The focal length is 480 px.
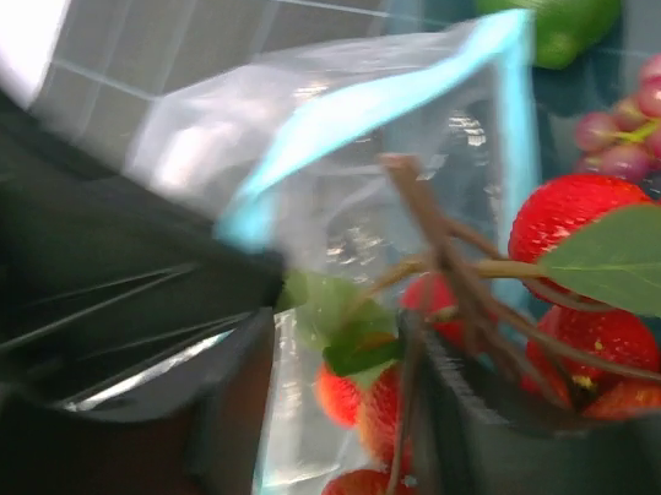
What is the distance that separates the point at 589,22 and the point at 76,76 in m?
0.516

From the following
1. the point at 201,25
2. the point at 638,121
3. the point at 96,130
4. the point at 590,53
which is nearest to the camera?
the point at 638,121

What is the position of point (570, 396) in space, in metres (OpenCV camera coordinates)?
(0.069, 0.043, 0.133)

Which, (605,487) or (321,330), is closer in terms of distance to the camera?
(605,487)

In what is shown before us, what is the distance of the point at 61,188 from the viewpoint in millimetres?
112

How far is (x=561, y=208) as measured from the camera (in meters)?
0.129

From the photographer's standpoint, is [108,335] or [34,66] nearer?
[108,335]

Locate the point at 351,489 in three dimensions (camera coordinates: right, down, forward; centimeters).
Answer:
(0.6, 7.2, 14.0)

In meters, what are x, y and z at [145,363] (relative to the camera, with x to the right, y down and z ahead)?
(-0.055, 0.034, 0.142)

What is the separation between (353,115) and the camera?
0.428 feet

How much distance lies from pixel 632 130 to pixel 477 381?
185 mm

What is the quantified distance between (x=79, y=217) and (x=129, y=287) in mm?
24

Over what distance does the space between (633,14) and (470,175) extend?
0.115m

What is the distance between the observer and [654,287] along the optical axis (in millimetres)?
105

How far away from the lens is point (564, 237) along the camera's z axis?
125 millimetres

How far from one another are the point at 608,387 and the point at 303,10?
341 mm

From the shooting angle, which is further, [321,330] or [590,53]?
[590,53]

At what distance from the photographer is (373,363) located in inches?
5.96

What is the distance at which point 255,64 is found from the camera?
39.0 cm

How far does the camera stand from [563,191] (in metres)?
0.133

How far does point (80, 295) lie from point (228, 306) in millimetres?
40

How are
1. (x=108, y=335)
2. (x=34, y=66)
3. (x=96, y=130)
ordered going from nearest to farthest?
1. (x=108, y=335)
2. (x=96, y=130)
3. (x=34, y=66)

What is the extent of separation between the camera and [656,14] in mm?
241
